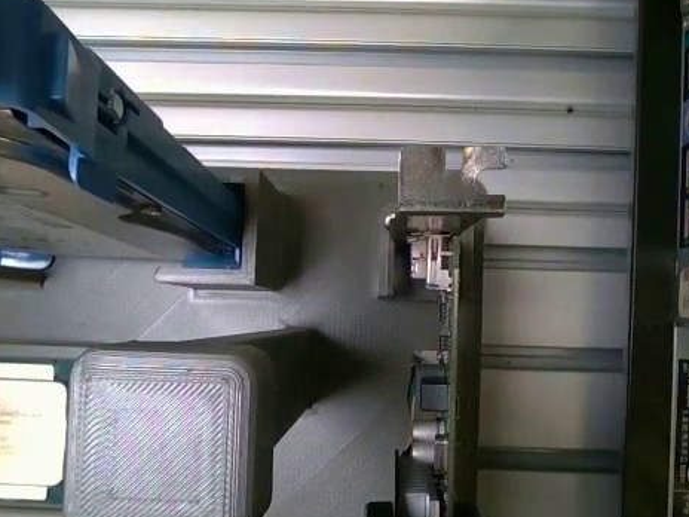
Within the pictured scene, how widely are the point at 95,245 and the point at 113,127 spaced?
10.0cm

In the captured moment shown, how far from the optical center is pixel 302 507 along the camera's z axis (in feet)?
0.711

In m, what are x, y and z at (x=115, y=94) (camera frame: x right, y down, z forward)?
(-0.040, -0.029, 0.106)

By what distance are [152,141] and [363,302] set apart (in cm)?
12.0

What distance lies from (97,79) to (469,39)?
0.178m

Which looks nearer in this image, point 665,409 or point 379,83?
point 665,409

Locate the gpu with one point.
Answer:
(450,364)

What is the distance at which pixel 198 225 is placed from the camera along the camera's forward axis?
160 mm

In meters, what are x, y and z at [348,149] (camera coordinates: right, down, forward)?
(0.002, -0.043, 0.238)

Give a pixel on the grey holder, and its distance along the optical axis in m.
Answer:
(334, 306), 0.225 m

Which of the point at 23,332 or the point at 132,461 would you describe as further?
the point at 23,332

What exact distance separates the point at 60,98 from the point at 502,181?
179mm

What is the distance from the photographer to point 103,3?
252mm

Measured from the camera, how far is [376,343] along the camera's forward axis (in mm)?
222

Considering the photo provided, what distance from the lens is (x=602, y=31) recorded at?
23.5cm

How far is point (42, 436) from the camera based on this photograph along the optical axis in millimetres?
211

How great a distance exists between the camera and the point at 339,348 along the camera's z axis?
8.78 inches

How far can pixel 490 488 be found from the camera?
8.59 inches

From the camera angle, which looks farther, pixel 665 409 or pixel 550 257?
pixel 550 257
